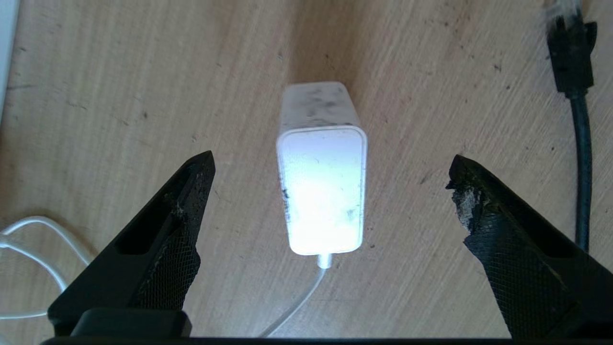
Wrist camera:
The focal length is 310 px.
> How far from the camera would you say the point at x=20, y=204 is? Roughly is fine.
17 cm.
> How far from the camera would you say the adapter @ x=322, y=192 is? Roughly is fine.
10 cm.
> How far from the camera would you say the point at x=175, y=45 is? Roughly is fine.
14 cm.
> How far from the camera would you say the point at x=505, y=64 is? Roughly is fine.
14 cm.
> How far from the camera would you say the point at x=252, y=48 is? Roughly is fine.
14 cm.
